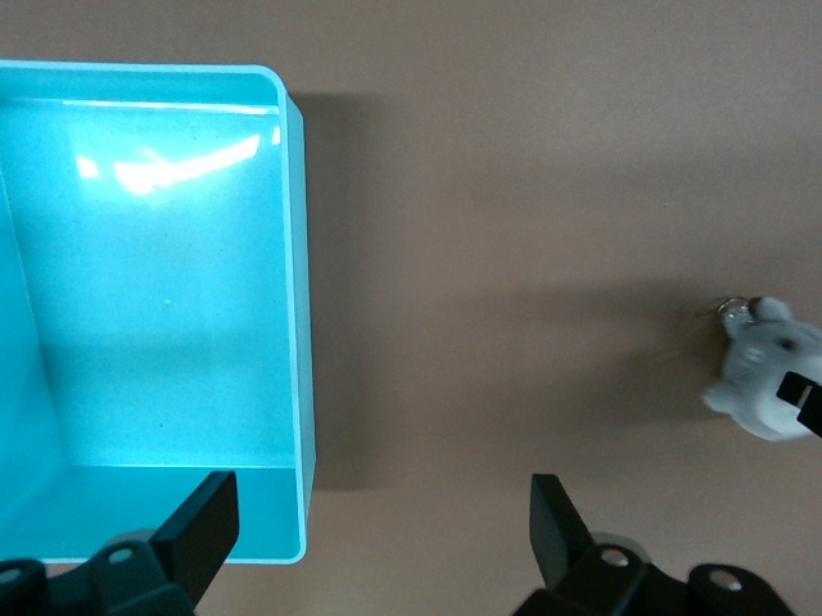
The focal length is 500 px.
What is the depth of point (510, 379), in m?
0.423
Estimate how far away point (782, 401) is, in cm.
35.4
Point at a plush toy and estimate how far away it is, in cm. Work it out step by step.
Pixel: (772, 345)
Endpoints: (753, 433), (779, 300)
Apparent span = sqrt((779 - 753)^2 + (433 - 300)^2) = 136 px
Physical span ≈ 10.7 cm
Distance = focal length * physical span / apparent span = 500 * 10.7 / 136 = 39.3 cm
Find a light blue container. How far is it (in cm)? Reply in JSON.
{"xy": [156, 333], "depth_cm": 39.9}
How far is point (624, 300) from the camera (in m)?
0.405
